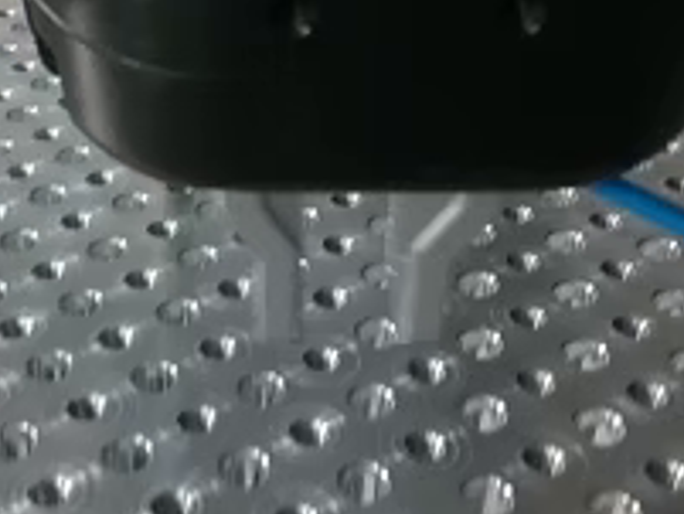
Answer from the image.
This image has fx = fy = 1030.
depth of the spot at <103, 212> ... 0.24 metres
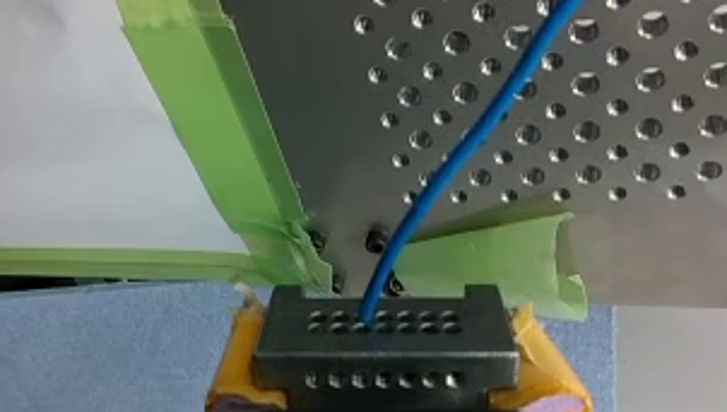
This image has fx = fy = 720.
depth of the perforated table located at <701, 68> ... 0.23 metres
